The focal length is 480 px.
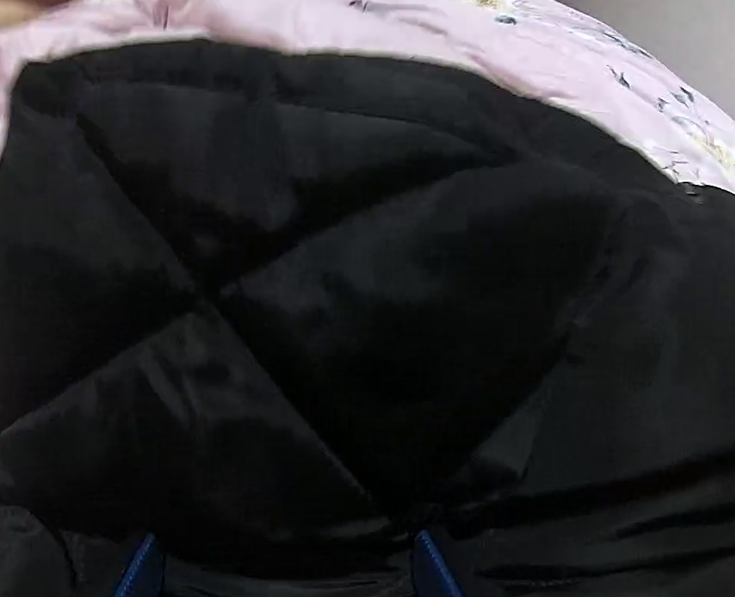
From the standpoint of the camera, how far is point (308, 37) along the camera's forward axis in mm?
359

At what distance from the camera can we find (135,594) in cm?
7.4

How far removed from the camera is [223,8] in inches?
15.89

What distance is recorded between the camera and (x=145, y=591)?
0.262 feet

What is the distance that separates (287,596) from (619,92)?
22.27 inches

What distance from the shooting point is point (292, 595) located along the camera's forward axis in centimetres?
9.6

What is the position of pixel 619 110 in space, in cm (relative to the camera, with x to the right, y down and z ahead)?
(25.9, -20.5, 41.2)

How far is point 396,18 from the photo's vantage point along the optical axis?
46.7 cm

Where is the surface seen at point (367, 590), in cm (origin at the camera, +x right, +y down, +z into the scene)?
(0.2, 6.9, 9.9)

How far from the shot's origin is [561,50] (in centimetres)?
56.0

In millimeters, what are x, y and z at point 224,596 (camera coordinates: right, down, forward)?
(-33, 70, 93)

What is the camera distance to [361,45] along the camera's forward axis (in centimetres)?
36.3

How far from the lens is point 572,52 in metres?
0.562
